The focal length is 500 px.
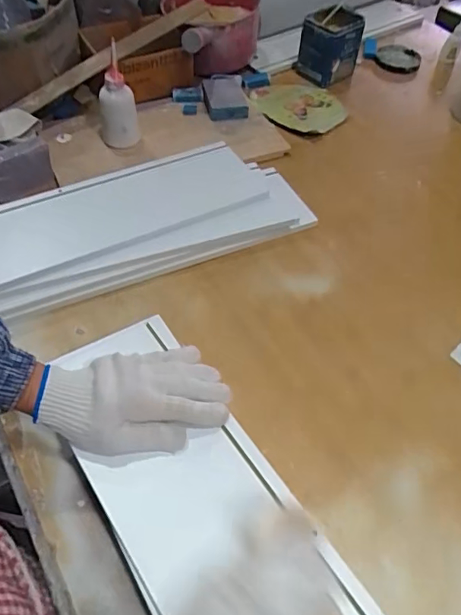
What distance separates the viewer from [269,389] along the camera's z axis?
1.948ft

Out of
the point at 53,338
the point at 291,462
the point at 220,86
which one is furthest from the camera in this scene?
the point at 220,86

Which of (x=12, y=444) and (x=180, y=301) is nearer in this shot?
(x=12, y=444)

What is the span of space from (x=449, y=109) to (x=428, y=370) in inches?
24.02

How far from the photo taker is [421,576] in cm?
48.3

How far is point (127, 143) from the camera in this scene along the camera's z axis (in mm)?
881

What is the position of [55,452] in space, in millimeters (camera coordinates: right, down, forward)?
(-190, 157, 541)

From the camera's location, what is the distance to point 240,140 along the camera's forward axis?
0.886 m

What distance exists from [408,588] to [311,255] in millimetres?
441

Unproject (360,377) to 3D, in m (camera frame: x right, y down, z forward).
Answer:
(0.159, 0.086, 0.613)

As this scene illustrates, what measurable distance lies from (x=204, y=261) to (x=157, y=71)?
1.571 feet

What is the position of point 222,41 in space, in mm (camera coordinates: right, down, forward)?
(-15, -539, 1010)

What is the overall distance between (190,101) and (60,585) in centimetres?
84.2

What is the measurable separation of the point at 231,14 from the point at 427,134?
1.649ft

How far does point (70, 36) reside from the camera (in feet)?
3.052

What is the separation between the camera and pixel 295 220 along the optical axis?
0.761 m

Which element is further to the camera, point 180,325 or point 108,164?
point 108,164

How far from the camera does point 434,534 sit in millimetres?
508

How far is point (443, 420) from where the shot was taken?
0.586 m

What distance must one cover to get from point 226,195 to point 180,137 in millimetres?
275

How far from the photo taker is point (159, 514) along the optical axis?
0.441m

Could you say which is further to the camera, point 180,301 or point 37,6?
point 37,6

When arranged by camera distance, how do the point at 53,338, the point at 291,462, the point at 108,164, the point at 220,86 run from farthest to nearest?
the point at 220,86 > the point at 108,164 > the point at 53,338 > the point at 291,462
